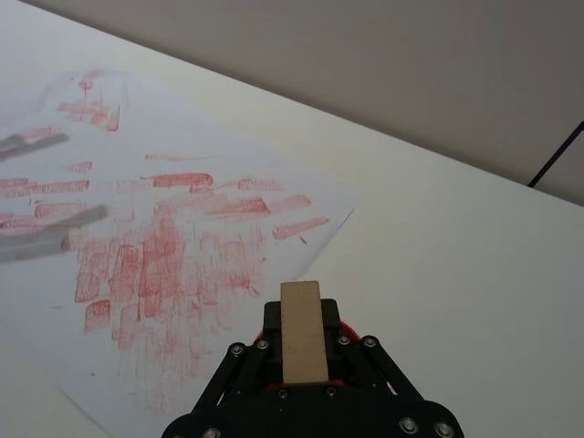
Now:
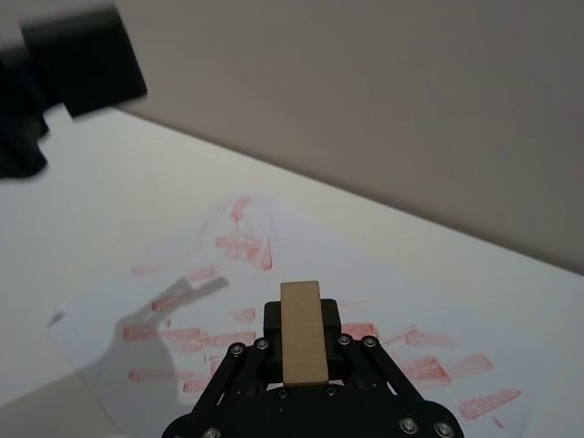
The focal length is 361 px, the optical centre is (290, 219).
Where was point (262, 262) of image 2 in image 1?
[107, 125]
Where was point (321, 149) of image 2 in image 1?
[180, 22]
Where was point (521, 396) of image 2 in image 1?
[328, 223]
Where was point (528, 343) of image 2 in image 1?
[345, 187]
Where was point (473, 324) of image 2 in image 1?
[301, 173]
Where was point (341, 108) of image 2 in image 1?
out of view
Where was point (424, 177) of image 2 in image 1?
[275, 49]
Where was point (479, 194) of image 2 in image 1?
[321, 65]
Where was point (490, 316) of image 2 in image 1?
[318, 167]
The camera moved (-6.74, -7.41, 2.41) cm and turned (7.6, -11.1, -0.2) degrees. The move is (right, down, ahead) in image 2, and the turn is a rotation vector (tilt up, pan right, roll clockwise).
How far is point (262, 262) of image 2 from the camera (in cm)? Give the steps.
Match in image 1: (107, 125)
Lens distortion: small
Corrected for the turn = (107, 125) rotated by (-7.6, 11.1, 0.2) degrees = (191, 179)
Disparity in y = 179 - 262 = -83 px
Pixels from centre = 179 - 219 = -40 px
Depth = (focal length * move down - pixels from centre * move ahead) / disparity = (361 * (-7.41) - (-40) * 2.41) / (-83) = (-2675.01 - (-96.4)) / (-83) = -2578.61 / (-83) = 31.1 cm
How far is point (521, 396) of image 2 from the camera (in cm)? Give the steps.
Match in image 1: (328, 223)
Lens distortion: small
Corrected for the turn = (328, 223) rotated by (-7.6, 11.1, 0.2) degrees = (402, 273)
Disparity in y = 273 - 396 = -123 px
Pixels from centre = 273 - 219 = 54 px
Depth = (focal length * move down - pixels from centre * move ahead) / disparity = (361 * (-7.41) - 54 * 2.41) / (-123) = (-2675.01 - 130.14) / (-123) = -2805.15 / (-123) = 22.8 cm
